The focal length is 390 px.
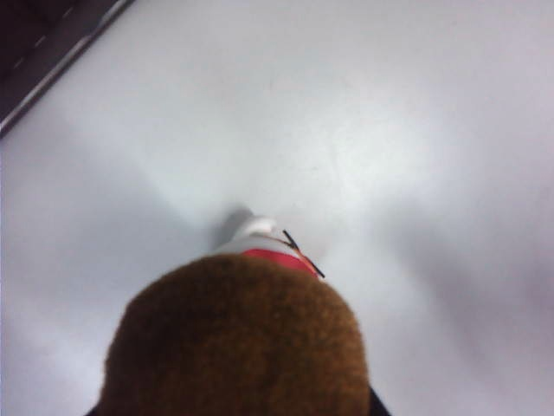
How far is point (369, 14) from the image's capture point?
174mm

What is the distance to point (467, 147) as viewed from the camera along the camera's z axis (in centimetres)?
19.5

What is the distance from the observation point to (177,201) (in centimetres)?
16.9

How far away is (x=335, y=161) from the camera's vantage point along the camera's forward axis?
0.181m

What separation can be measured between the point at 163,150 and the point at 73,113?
0.118ft

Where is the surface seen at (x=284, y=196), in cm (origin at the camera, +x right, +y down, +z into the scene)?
(0.0, -0.6, 17.9)

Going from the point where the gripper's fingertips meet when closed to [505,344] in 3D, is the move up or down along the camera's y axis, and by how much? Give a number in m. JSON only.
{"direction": "down", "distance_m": 0.037}

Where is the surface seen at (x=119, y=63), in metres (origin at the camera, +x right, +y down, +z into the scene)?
(-0.065, -0.057, 0.156)

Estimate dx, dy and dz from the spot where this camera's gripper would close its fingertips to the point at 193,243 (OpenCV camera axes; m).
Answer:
(-0.031, -0.022, 0.079)

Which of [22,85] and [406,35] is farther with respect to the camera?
[406,35]

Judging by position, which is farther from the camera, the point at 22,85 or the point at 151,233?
the point at 151,233

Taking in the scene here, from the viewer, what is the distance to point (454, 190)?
19.7cm

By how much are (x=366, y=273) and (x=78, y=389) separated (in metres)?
0.141

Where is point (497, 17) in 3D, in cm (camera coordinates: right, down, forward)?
(10.1, -9.1, 18.7)

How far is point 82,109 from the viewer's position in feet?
0.511

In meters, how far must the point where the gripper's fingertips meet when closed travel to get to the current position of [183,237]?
0.088

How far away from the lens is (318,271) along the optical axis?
18.5 cm

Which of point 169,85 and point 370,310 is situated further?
point 370,310

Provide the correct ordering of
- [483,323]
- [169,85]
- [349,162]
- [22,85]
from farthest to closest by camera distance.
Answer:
1. [483,323]
2. [349,162]
3. [169,85]
4. [22,85]

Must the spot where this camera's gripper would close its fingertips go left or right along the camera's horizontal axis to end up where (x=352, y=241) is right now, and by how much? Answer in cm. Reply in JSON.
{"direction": "right", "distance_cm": 4.2}

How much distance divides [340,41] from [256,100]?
0.046m

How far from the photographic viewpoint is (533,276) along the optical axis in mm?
216

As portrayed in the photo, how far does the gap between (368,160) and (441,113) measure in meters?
0.042

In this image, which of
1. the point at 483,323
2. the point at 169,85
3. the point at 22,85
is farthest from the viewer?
the point at 483,323

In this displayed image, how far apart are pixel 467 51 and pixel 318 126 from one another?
0.080m

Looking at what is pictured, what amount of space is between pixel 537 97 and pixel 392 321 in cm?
13.5

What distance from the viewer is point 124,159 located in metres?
0.162
